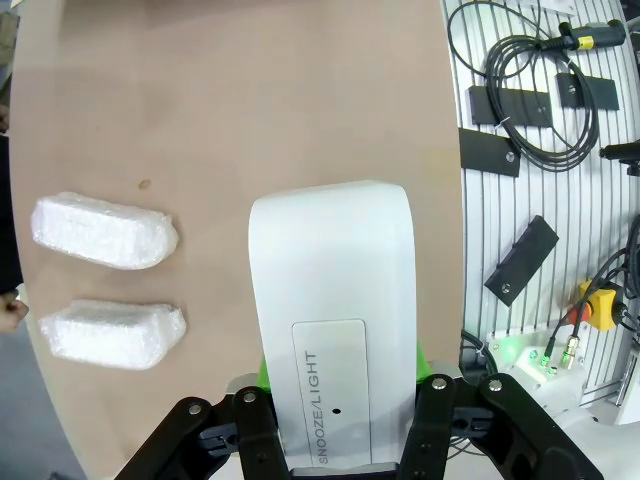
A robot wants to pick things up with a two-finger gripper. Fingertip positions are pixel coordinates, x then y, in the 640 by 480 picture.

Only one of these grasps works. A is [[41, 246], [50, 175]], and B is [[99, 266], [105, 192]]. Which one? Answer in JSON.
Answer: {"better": "B", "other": "off_balance"}

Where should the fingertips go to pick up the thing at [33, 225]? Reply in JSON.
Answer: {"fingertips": [[82, 189], [103, 266]]}

